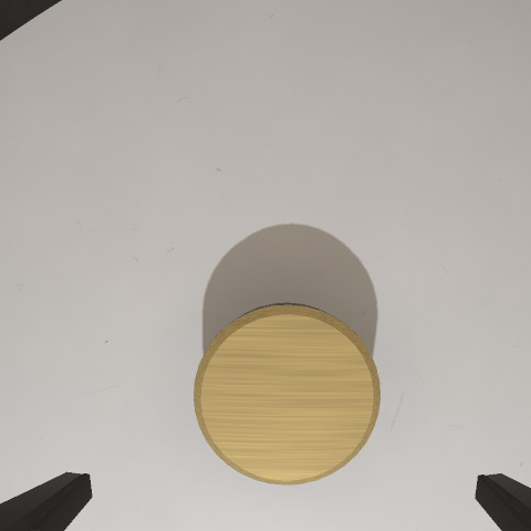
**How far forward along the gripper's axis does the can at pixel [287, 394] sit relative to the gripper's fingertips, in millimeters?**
111

